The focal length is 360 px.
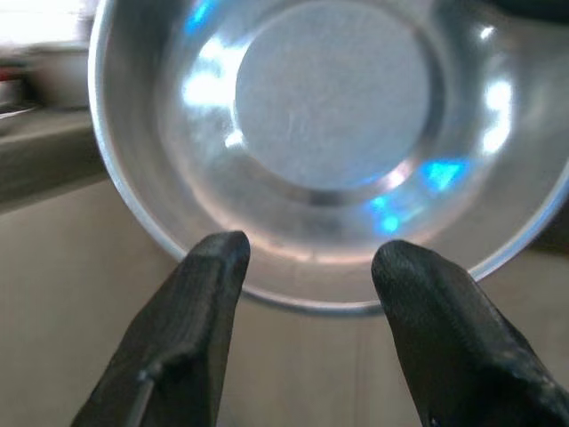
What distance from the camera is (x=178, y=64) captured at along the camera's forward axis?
0.151 meters

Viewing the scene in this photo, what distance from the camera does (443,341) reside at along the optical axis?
0.219 feet

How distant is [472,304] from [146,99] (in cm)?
13.6

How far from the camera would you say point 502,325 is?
62 mm

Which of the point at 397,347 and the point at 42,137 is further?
the point at 42,137

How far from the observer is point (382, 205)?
0.496 ft

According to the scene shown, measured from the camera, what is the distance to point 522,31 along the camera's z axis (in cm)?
13.3

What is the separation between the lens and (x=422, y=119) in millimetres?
150

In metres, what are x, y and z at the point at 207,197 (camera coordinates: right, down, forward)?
(-0.033, -0.006, 0.151)

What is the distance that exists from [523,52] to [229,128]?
4.62 inches

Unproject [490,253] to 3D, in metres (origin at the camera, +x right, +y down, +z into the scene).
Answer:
(0.070, 0.014, 0.125)

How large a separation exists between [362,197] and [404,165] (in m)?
0.022

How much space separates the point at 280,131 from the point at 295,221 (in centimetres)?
3.9

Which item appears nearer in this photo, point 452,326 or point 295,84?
point 452,326

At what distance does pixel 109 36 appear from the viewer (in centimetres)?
13.1

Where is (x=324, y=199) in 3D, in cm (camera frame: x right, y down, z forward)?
(1.5, -0.5, 15.5)

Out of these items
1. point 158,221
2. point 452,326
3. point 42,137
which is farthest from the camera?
point 42,137

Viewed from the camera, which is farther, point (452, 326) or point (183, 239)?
point (183, 239)

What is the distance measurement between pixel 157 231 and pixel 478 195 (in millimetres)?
122

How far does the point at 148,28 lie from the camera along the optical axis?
0.459ft

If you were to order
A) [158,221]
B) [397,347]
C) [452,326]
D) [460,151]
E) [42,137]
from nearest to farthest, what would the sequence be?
[452,326], [397,347], [158,221], [460,151], [42,137]

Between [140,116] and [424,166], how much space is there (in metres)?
0.117

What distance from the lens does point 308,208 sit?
6.09 inches
